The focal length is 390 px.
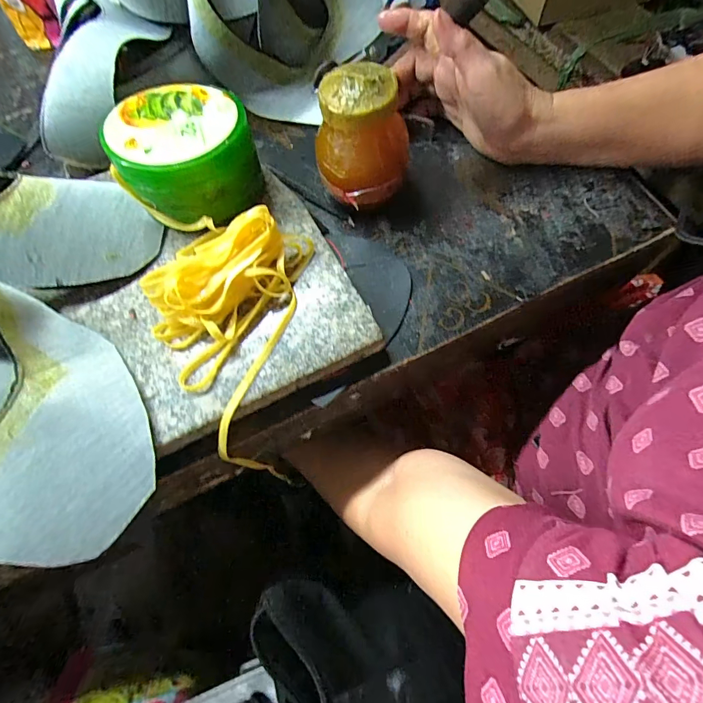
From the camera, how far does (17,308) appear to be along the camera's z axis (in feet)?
0.877

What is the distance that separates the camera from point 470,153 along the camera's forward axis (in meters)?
0.350

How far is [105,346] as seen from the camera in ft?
0.913

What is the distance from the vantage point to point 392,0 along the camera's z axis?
396 mm

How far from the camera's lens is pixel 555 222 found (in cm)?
31.4

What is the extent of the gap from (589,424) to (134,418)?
0.333m

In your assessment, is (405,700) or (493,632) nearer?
(493,632)

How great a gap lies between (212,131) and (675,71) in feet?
1.112

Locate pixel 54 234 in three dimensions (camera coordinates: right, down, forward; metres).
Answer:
(-0.215, -0.084, 0.281)

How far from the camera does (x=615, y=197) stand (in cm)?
31.7

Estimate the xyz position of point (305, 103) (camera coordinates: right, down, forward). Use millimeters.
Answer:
(-46, -248, 389)

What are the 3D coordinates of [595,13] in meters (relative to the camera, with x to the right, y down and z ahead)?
(0.534, -0.738, 0.849)

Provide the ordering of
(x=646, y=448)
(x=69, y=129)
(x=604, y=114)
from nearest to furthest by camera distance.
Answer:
(x=646, y=448), (x=604, y=114), (x=69, y=129)

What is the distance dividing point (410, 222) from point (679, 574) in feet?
0.914

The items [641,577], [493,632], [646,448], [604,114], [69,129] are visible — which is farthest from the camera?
[69,129]

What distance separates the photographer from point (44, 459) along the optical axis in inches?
9.06

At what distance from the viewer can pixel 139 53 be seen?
0.355 meters

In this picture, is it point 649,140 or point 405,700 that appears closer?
point 405,700

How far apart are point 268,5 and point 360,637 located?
55.4 centimetres

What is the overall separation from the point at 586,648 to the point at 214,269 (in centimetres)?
26.8

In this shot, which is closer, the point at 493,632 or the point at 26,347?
the point at 493,632

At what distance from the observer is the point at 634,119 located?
0.943 ft

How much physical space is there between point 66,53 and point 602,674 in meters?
0.500
